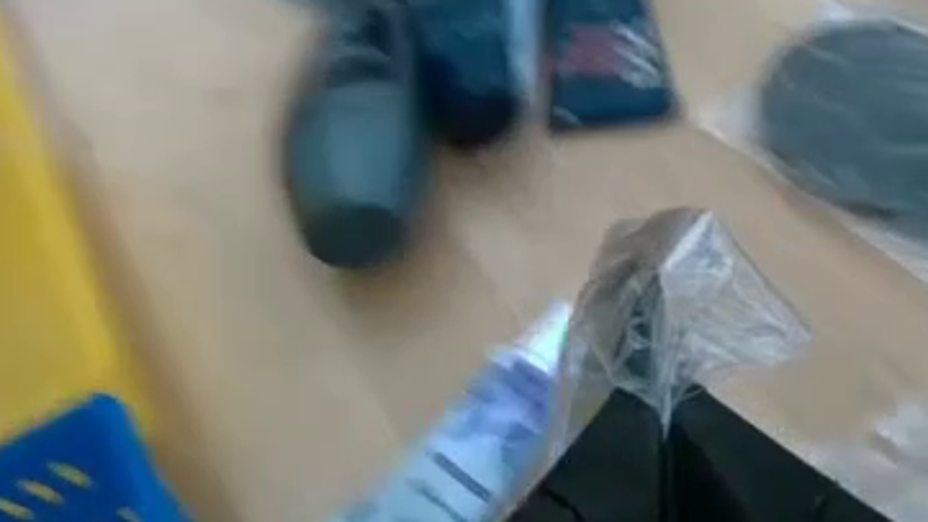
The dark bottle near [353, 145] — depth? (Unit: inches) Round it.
9 in

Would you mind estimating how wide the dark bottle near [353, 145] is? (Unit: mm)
39 mm

